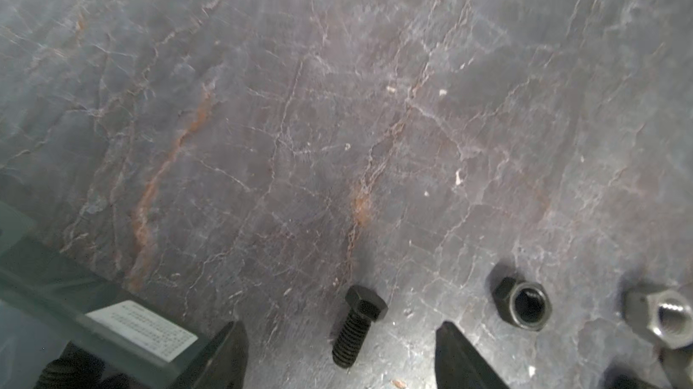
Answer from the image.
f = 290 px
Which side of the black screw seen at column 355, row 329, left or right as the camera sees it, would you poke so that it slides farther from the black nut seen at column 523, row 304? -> right
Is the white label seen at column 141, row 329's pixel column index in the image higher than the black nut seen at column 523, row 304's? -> no
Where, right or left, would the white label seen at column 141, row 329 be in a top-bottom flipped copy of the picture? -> left
